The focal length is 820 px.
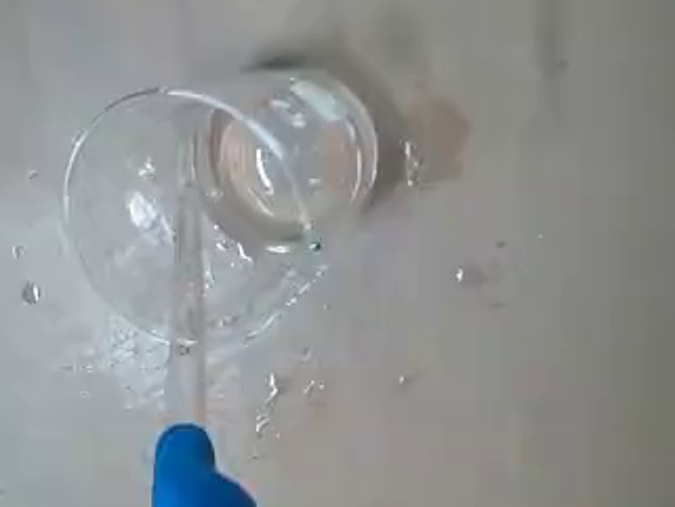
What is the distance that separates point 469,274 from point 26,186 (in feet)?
0.778

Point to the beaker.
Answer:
[219, 198]

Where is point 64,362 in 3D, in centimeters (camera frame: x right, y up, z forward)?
(-15.7, -6.3, 45.6)

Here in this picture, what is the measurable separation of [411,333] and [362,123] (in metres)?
0.105

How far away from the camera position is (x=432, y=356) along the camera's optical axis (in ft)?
1.300

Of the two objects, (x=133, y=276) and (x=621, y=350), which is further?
(x=621, y=350)

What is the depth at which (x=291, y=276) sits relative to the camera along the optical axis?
1.318ft

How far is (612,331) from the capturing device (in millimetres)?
370

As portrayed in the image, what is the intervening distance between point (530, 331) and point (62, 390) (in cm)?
26.6

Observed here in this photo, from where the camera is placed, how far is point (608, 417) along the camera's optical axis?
383 millimetres

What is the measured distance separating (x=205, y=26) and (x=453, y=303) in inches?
6.82

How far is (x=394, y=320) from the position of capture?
39.6 cm

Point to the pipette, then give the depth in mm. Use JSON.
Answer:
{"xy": [198, 484], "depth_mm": 136}

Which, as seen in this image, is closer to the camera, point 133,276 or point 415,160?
point 133,276

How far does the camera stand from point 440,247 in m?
0.379

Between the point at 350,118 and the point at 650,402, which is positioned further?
the point at 650,402

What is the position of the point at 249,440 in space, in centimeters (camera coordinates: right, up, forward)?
(-4.8, -10.2, 43.9)

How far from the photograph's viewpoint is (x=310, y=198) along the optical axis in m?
0.275

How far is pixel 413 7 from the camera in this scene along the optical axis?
0.350 m
